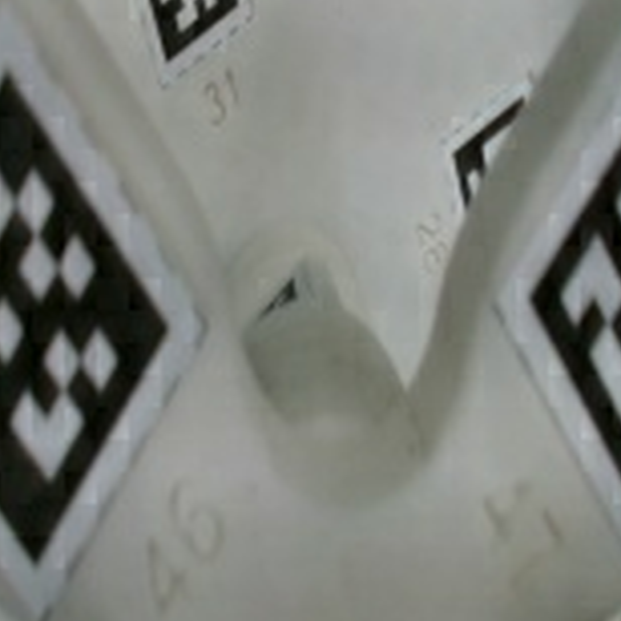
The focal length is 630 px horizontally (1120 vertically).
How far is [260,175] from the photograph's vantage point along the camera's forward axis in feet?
0.552

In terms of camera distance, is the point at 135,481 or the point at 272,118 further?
the point at 272,118

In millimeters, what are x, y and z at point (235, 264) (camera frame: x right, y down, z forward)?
(-19, -7, 160)

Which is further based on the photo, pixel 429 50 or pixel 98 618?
pixel 429 50

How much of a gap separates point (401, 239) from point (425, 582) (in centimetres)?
11.8

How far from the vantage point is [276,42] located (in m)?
0.164

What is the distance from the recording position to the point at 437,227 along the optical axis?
175 millimetres

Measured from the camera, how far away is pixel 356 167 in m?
0.171

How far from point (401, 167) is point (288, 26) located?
0.120ft

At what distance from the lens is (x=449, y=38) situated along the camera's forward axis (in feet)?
0.555

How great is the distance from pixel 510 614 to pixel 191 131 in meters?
0.122

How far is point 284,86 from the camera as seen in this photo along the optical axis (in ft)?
0.544

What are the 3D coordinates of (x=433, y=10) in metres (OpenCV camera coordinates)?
(0.032, -0.044, 0.168)

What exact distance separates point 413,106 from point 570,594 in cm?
11.8

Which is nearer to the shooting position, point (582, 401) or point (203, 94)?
point (582, 401)

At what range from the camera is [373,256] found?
6.88 inches

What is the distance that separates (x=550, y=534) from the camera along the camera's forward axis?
61 millimetres

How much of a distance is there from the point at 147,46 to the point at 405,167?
0.228ft

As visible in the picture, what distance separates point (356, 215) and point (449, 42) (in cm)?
3.5

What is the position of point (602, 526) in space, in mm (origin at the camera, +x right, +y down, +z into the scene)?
(28, 11, 61)

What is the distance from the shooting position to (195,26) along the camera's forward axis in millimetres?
161
